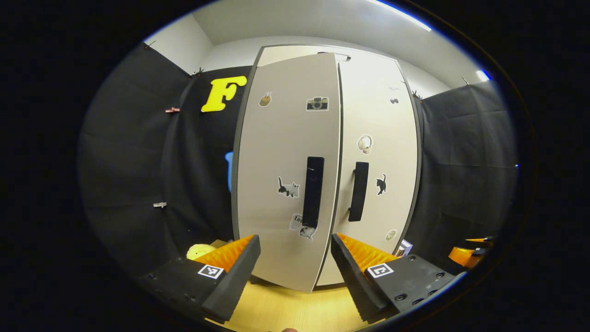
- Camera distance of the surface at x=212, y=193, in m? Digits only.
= 0.749
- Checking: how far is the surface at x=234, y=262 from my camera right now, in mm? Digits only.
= 84
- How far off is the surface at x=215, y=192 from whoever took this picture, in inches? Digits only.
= 29.5
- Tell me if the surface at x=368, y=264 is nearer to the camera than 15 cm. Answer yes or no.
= Yes.
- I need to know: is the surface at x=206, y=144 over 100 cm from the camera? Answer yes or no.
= No.
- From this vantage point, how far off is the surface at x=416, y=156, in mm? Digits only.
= 269
